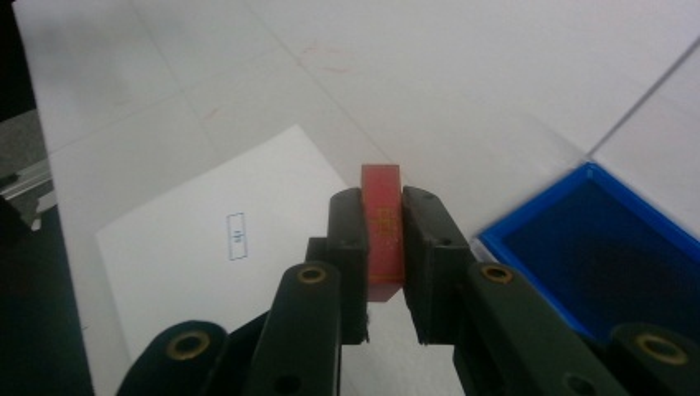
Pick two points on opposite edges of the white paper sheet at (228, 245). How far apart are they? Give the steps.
Actual size ≈ 14.5 cm
Endpoints: (115, 305), (343, 185)
Size in the image = √((343 - 115)² + (305 - 185)²) = 258 px
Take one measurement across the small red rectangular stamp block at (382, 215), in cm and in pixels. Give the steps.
Actual size ≈ 4.0 cm
Endpoints: (379, 166), (388, 299)
Size in the image = √((388 - 379)² + (299 - 166)²) = 133 px
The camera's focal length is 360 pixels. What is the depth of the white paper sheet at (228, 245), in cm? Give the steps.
Distance from the camera = focal length × actual size / size in the image = 360 × 14.5 / 258 = 20.2 cm
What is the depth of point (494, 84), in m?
0.260
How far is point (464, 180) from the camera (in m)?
0.220
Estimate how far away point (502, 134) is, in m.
0.236
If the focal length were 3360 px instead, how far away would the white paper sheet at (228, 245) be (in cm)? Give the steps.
Distance from the camera = focal length × actual size / size in the image = 3360 × 14.5 / 258 = 188.8 cm
